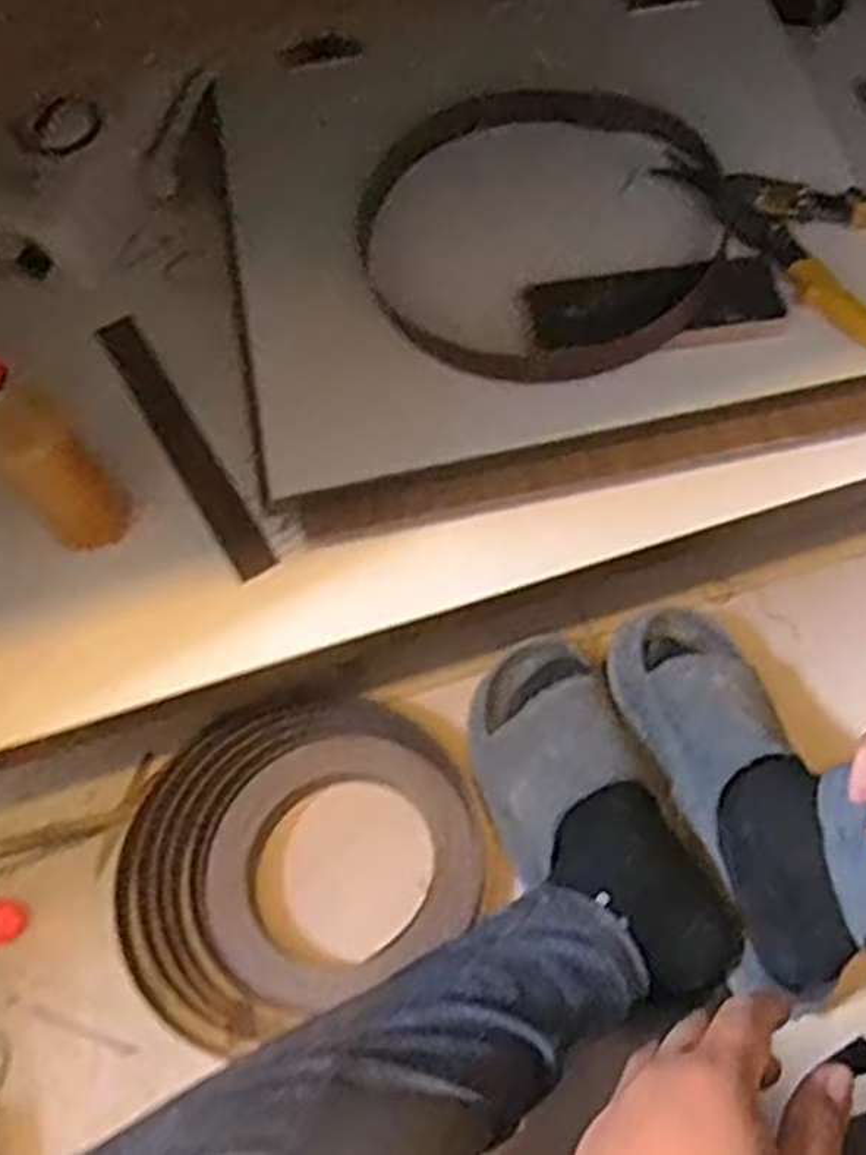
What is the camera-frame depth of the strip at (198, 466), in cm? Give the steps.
Edge pixels: (112, 323), (261, 574)
True size across the line of sight: about 20.5 cm
Size in pixels = sqrt((261 - 112)^2 + (574 - 323)^2) = 292 px
Focal length: about 1030 px
Distance from the camera = focal length * true size / size in pixels = 1030 * 20.5 / 292 = 72.3 cm
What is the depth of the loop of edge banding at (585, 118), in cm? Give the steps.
Edge pixels: (355, 236), (731, 236)
True size across the line of sight: about 26.6 cm
Size in pixels = 731 - 355 = 376 px
Distance from the camera = focal length * true size / size in pixels = 1030 * 26.6 / 376 = 72.9 cm
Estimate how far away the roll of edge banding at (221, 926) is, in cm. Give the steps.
Edge pixels: (120, 950), (462, 775)
True size across the line of sight: about 26.1 cm
Size in pixels = sqrt((462 - 120)^2 + (950 - 775)^2) = 384 px
Distance from the camera = focal length * true size / size in pixels = 1030 * 26.1 / 384 = 70.0 cm
